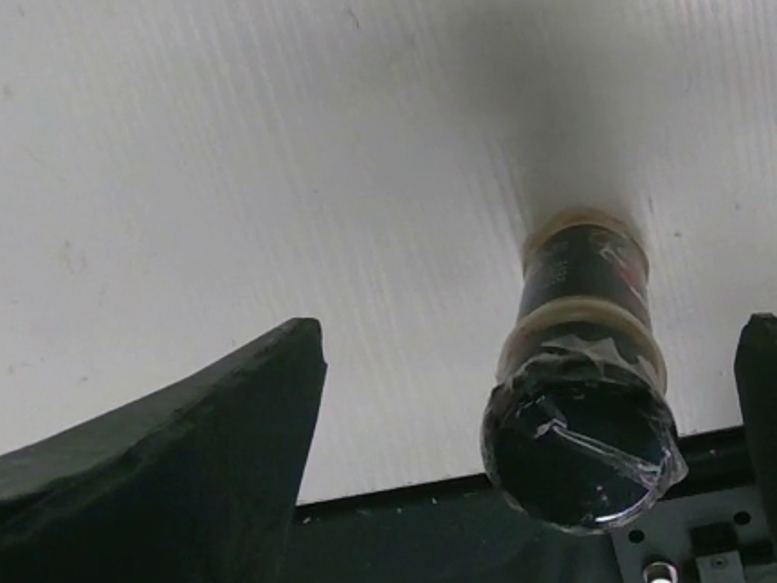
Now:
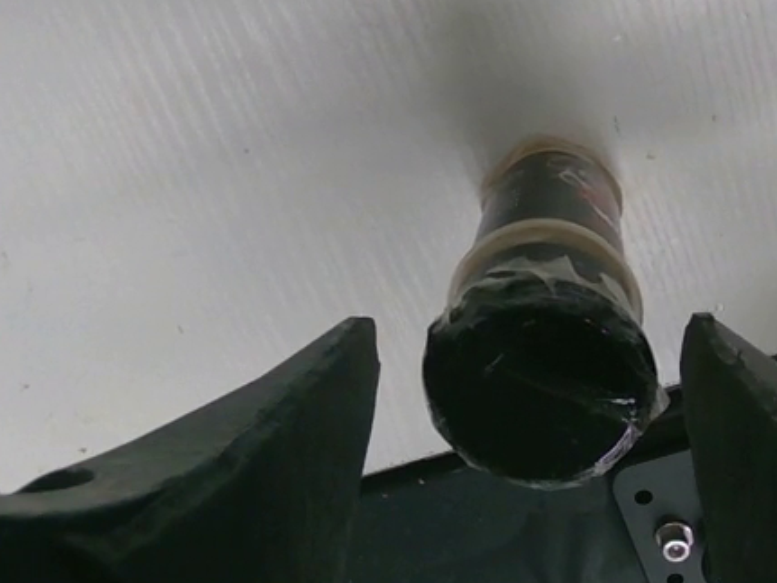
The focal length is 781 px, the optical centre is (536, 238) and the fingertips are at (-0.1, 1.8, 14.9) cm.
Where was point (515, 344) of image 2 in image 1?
[565, 413]
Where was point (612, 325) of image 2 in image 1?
[647, 405]
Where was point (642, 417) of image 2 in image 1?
[663, 482]
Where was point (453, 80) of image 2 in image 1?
[502, 142]
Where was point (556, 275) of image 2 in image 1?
[603, 357]
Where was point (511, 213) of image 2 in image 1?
[559, 287]
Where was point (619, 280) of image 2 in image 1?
[652, 362]
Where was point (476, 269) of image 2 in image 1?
[530, 339]
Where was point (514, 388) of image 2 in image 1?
[559, 450]
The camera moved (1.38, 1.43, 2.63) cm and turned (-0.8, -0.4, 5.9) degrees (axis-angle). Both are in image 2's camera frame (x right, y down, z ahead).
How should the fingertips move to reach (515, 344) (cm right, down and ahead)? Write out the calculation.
Same point in image 1: (565, 413)
Lens distortion: small
Without the rotation = (565, 413) rotated by (0.8, 0.4, -5.9) degrees = (588, 397)
Disparity in x = 588 - 515 = 73 px
Pixels from centre = 588 - 536 = 52 px
Depth = (focal length * move right - pixels from centre * move ahead) / disparity = (781 * 1.38 - 52 * 2.63) / 73 = (1077.78 - 136.76) / 73 = 941.02 / 73 = 12.9 cm
Right of the camera = (x - centre x) * depth / focal length = (515 - 536) * 12.9 / 781 = -0.3 cm
Down from the camera = (y - centre y) * depth / focal length = (344 - 238) * 12.9 / 781 = 1.8 cm
From the fingertips = (right, down, depth) - fingertips = (-0.3, 1.8, 12.9) - (-0.1, 1.8, 14.9) = (-0.2, 0.0, -2.0) cm
Between the fingers? maybe
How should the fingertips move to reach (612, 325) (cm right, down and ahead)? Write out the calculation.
Same point in image 1: (647, 405)
Lens distortion: small
Without the rotation = (647, 405) rotated by (0.8, 0.4, -5.9) degrees = (668, 381)
Disparity in x = 668 - 612 = 56 px
Pixels from centre = 668 - 536 = 132 px
Depth = (focal length * move right - pixels from centre * move ahead) / disparity = (781 * 1.38 - 132 * 2.63) / 56 = (1077.78 - 347.16) / 56 = 730.62 / 56 = 13.0 cm
Right of the camera = (x - centre x) * depth / focal length = (612 - 536) * 13.0 / 781 = 1.3 cm
Down from the camera = (y - centre y) * depth / focal length = (325 - 238) * 13.0 / 781 = 1.4 cm
From the fingertips = (right, down, depth) - fingertips = (1.3, 1.4, 13.0) - (-0.1, 1.8, 14.9) = (1.4, -0.4, -1.9) cm
Between the fingers? maybe
